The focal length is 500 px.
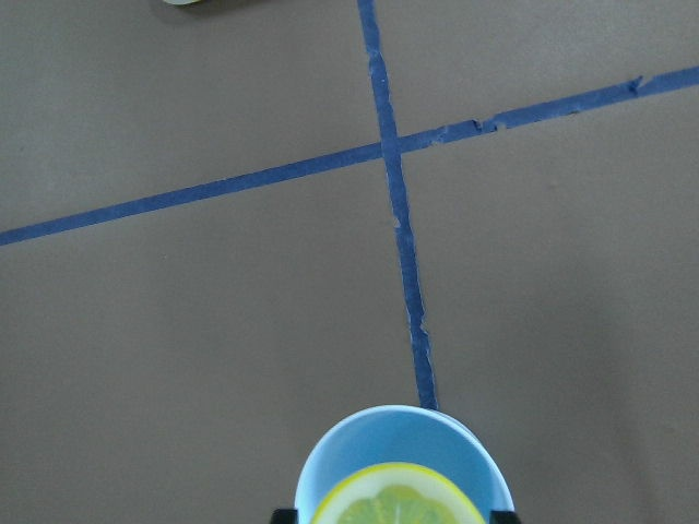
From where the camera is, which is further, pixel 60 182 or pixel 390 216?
pixel 60 182

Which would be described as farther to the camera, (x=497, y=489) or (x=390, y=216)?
(x=390, y=216)

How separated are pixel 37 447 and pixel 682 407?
365 mm

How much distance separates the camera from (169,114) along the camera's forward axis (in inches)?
13.23

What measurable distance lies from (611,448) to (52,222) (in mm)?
363

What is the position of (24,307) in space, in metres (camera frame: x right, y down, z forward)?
(-0.221, 0.032, 0.341)

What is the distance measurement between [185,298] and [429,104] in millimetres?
185

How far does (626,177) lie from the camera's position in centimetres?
25.3

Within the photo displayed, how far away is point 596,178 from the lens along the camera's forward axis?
0.256 meters

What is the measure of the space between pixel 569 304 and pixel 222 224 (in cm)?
20.2

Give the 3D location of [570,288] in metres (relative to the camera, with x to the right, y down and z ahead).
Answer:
(0.109, 0.014, 0.251)

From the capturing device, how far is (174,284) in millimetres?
312

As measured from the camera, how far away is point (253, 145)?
12.37 inches

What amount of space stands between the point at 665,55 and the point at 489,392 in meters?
0.195

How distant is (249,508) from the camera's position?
275 mm

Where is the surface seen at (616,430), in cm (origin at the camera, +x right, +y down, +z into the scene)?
(12.4, 7.9, 23.5)

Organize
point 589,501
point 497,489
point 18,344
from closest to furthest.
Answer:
point 497,489
point 589,501
point 18,344

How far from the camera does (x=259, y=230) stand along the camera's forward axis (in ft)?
0.993

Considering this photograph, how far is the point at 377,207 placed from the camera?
285mm

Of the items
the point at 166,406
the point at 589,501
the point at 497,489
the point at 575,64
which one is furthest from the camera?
the point at 166,406

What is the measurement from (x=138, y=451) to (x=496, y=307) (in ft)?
0.733

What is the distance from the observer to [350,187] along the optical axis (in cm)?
29.2

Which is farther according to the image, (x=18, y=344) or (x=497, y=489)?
(x=18, y=344)
